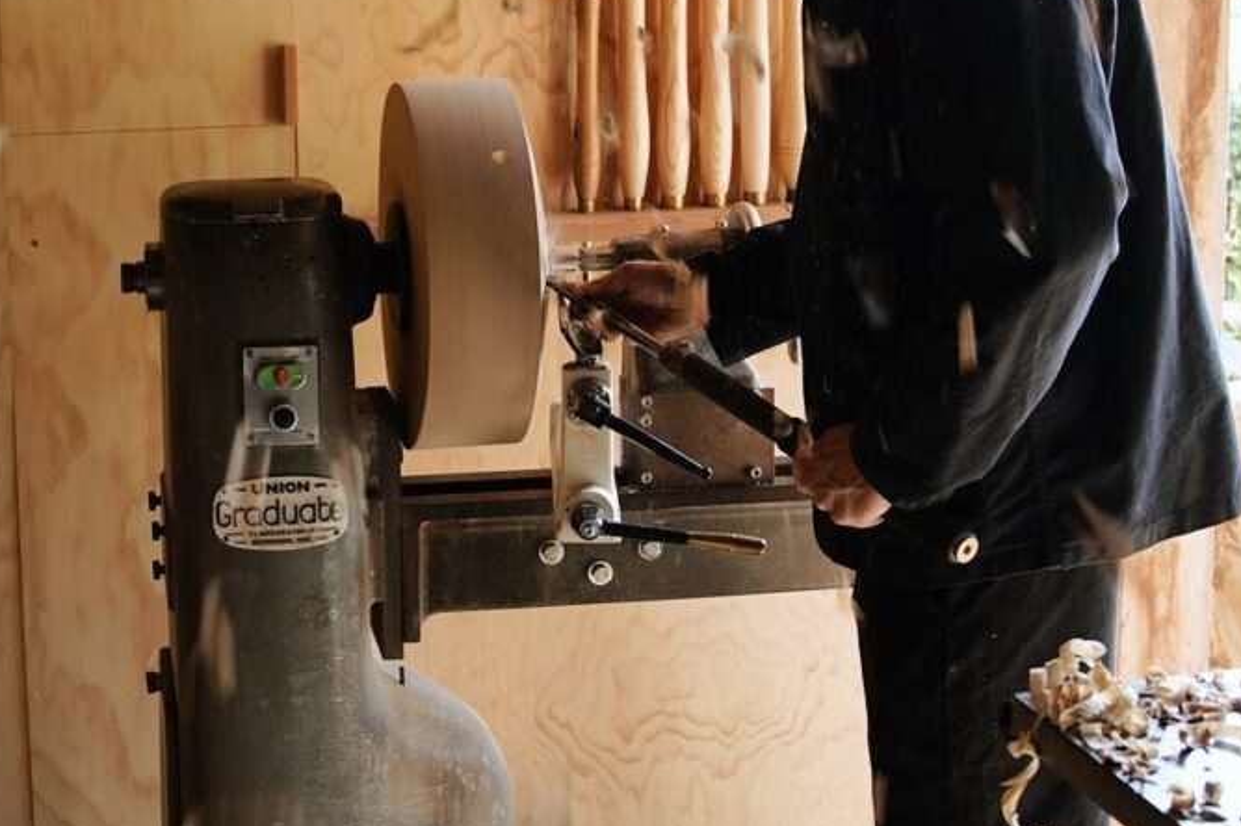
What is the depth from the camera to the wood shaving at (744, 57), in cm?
269.1
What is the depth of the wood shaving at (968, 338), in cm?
161.4
